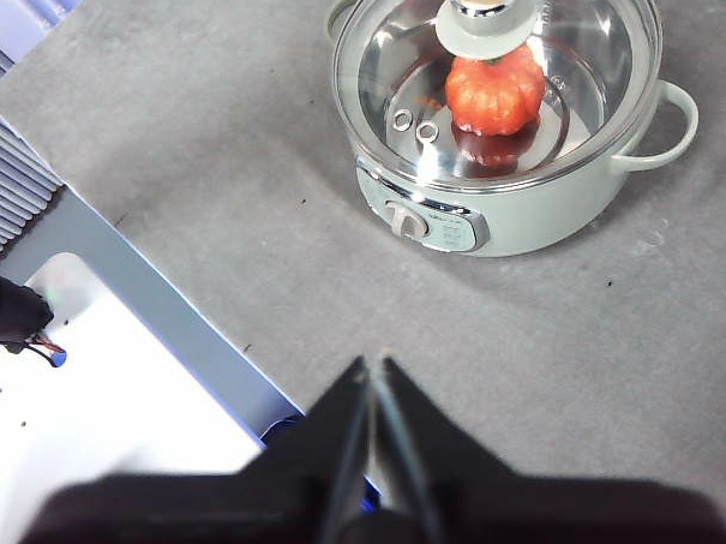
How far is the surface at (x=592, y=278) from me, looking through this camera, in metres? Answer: 0.462
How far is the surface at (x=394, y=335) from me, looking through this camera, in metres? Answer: 0.485
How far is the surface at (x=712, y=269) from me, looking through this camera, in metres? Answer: 0.442
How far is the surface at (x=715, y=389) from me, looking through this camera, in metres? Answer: 0.411
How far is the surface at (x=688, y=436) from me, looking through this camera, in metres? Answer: 0.404
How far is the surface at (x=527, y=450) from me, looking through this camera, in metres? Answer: 0.427
